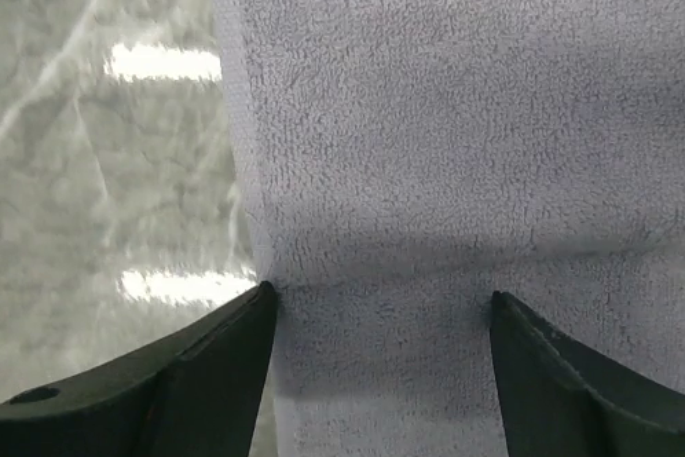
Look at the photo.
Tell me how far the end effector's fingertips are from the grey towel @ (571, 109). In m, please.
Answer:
Approximately 0.072 metres
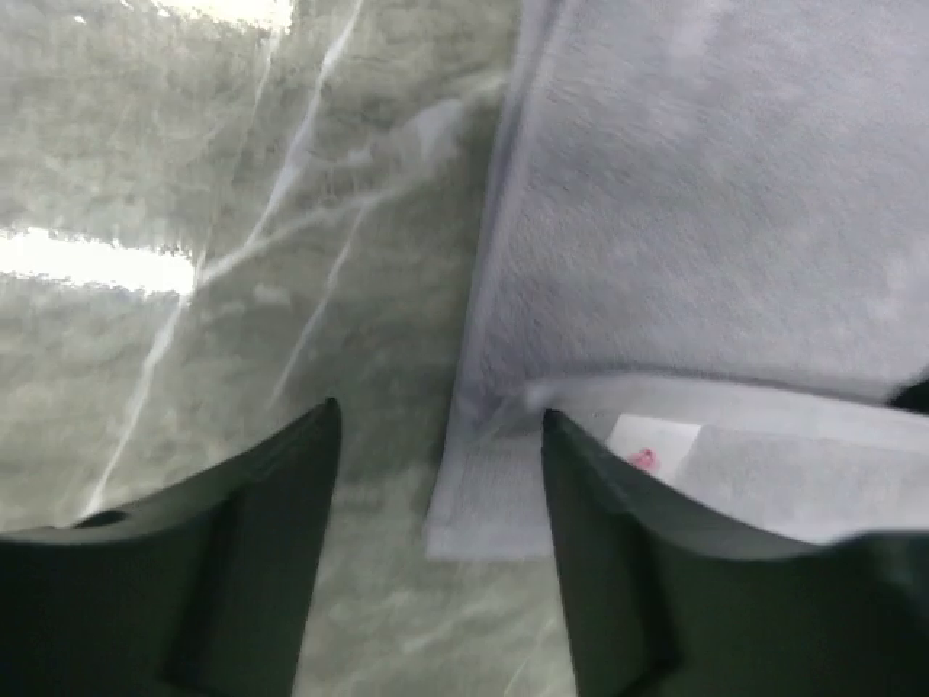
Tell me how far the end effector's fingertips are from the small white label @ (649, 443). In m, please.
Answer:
Approximately 0.083 metres
